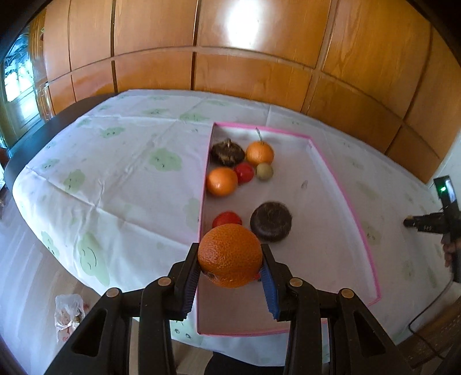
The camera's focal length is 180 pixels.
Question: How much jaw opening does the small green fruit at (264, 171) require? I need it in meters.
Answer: About 0.024 meters

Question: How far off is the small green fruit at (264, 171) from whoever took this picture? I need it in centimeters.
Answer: About 22.5 centimeters

